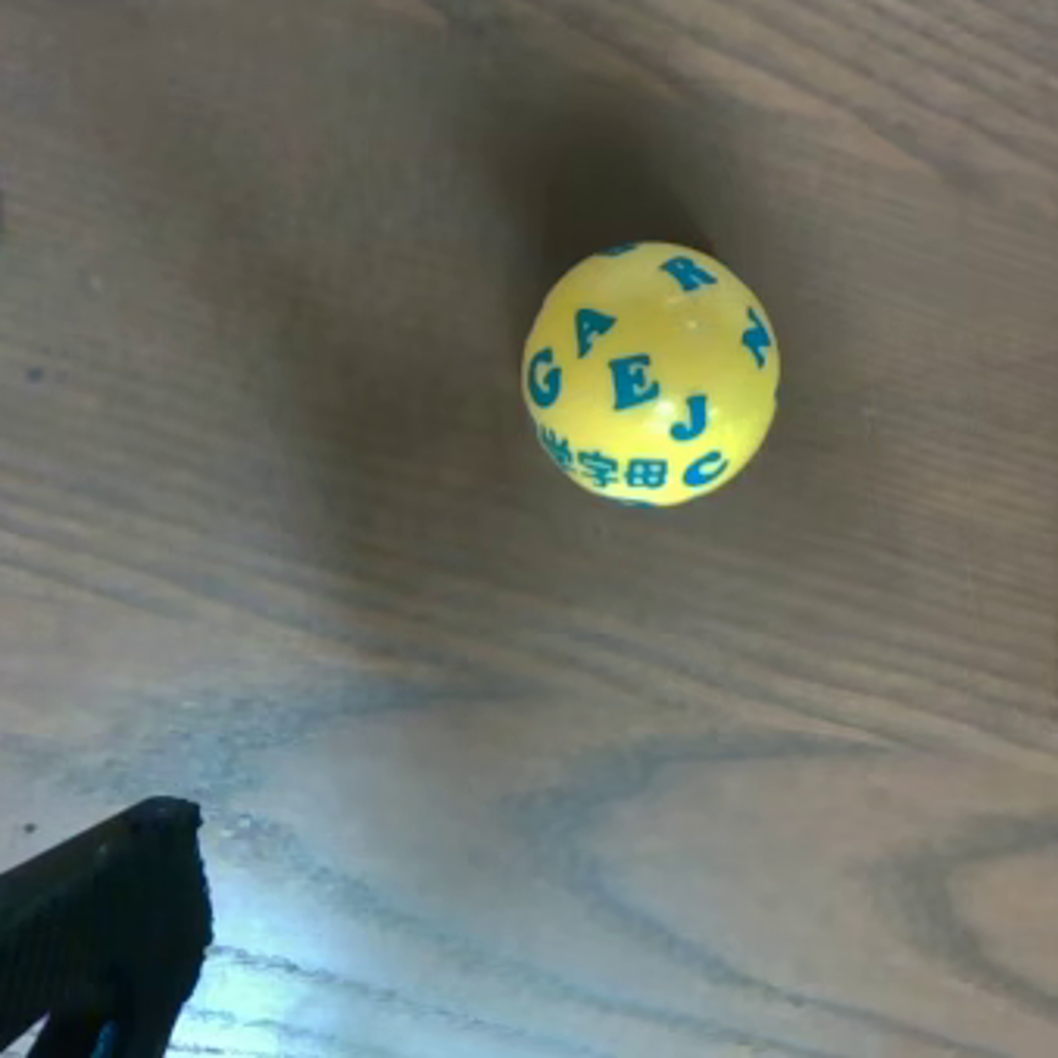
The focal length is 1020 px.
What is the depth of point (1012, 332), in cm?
33.2
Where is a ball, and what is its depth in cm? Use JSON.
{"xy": [650, 354], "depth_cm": 23.0}
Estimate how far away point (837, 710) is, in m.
0.299
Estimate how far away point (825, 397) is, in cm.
31.1
